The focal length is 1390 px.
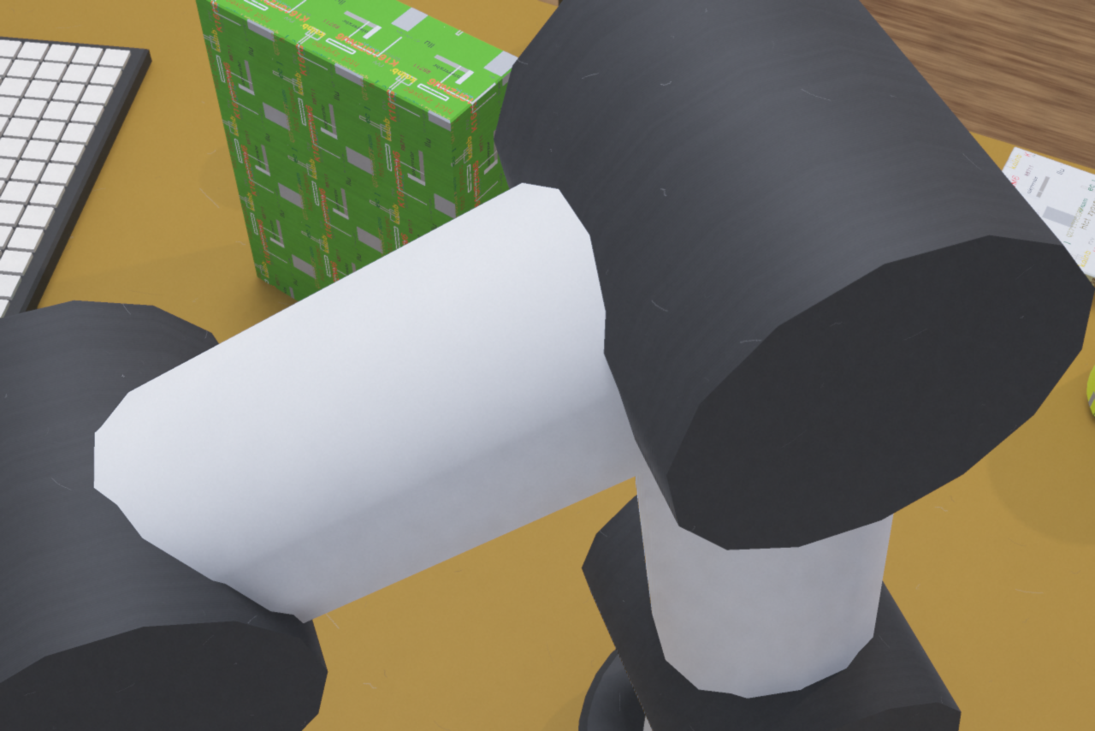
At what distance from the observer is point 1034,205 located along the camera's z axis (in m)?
0.843

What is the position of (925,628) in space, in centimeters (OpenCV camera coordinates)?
(18.8, 13.1, 68.9)

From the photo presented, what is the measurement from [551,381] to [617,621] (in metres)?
0.234

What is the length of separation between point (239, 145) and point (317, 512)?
435mm

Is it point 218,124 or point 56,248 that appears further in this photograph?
point 218,124

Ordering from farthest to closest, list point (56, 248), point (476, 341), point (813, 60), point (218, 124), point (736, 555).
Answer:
point (218, 124), point (56, 248), point (736, 555), point (476, 341), point (813, 60)

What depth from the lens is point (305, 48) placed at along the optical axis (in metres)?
0.649

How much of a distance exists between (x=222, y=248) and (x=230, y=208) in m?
0.035

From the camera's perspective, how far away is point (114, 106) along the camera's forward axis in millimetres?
908

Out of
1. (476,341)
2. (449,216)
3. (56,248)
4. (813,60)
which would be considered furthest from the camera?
(56,248)

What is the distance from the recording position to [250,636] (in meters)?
0.367

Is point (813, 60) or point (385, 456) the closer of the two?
point (813, 60)

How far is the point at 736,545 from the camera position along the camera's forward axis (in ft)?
1.119

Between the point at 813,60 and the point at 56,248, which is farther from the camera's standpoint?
the point at 56,248

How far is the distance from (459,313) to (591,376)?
0.118ft

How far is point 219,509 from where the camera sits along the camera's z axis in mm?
358

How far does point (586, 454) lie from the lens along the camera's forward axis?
341 millimetres

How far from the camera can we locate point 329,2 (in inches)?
26.40

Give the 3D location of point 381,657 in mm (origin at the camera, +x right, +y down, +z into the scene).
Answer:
(-81, 143, 676)

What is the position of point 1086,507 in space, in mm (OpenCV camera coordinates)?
(286, 75, 736)

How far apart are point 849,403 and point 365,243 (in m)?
0.457

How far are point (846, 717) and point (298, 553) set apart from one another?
212 mm

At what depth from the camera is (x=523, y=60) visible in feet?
1.154
